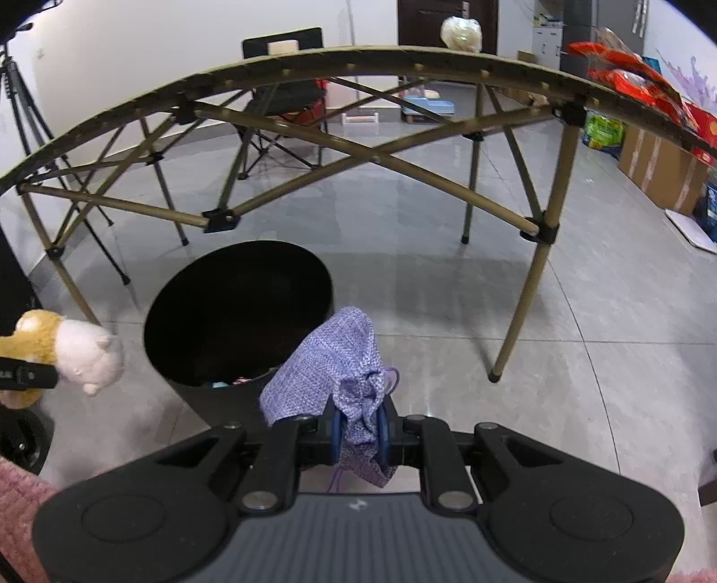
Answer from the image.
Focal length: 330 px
How far is the pouch at 334,363 located from the spot at pixel 353,420? Roughly is fine. Reply in plain English.
Roughly 46 mm in a straight line.
Note to self: check how much farther the spot at pixel 415,124 is from the camera than the spot at pixel 353,420. Roughly is fine. Reply in plain English.
Roughly 1513 mm farther from the camera.
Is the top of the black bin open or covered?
Open, with no lid on
From this vantage point, how far off is the folding table at 358,56? Roughly is fine. Reply in plain English.
Somewhere near 182 mm.
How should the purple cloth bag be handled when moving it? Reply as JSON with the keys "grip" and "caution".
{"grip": "hold it firmly by the gathered neck", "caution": "move it slowly so it does not swing or snag its drawstring"}
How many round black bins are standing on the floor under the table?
There is one round black bin under the table.
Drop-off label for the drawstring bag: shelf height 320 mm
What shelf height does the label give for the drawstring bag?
The label gives a shelf height of 320 mm.
